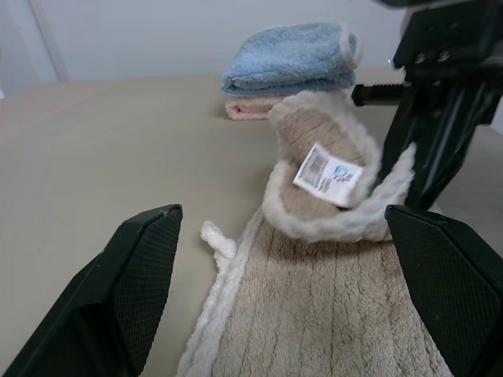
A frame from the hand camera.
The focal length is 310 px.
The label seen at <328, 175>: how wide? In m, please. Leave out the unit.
0.030

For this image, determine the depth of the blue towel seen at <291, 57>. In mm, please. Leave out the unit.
348

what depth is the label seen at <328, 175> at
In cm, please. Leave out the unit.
17.1

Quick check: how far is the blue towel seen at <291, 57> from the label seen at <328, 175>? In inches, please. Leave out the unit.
8.9

